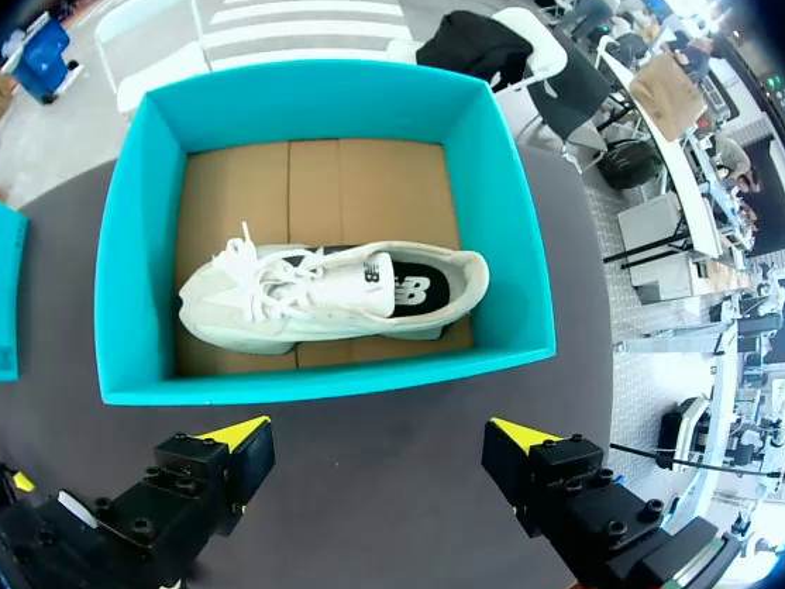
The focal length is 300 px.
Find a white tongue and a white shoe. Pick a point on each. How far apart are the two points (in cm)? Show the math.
White tongue: pixel (358, 285), depth ≈ 22.7 cm
White shoe: pixel (258, 300), depth ≈ 22.3 cm
Offset in the image plane ≈ 8.1 cm
Depth offset = 22.7 − 22.3 = 0.4 cm
Straight-line distance = √(offset in the image plane² + depth offset²) = √(8.1² + 0.4²) = 8.1 cm
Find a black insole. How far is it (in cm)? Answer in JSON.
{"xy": [422, 286], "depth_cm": 27.6}
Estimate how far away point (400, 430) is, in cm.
32.9
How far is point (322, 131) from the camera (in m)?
0.317
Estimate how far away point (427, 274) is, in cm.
27.6
